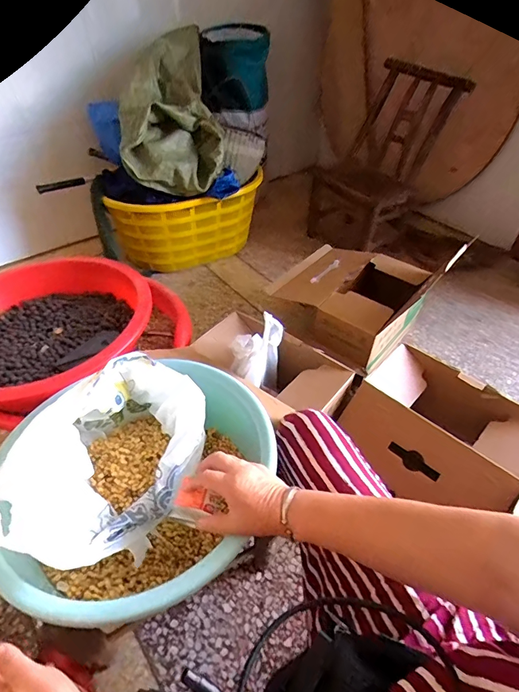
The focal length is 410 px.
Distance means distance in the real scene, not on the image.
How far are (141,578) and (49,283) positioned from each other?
89.9cm

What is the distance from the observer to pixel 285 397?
3.739 feet

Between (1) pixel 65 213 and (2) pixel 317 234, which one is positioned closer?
(1) pixel 65 213

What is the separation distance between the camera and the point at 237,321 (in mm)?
1149

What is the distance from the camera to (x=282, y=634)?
79.2cm

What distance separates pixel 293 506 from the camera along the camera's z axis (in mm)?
443

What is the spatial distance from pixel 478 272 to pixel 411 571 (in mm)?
1623

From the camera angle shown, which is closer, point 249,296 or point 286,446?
point 286,446

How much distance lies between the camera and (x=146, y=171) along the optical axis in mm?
1394

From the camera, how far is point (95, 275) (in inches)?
45.49

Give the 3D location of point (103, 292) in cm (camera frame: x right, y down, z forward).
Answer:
(-44.8, -15.4, 117.8)

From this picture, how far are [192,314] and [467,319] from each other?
1.033 meters

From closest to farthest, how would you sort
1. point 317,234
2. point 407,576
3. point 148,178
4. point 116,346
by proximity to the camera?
point 407,576 < point 116,346 < point 148,178 < point 317,234

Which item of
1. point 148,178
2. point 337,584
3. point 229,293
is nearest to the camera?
point 337,584

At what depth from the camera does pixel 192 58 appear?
1.469m

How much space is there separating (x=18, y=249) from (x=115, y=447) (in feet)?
4.741

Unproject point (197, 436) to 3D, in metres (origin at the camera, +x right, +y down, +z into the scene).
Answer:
(-0.094, 0.139, 0.624)

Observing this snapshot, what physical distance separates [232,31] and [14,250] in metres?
1.225

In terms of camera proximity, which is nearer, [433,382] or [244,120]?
[433,382]

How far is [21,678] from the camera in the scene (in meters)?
0.367

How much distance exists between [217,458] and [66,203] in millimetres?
1543

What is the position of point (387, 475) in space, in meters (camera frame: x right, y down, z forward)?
(0.287, 0.291, 0.915)

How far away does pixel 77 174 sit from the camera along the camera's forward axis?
65.23 inches
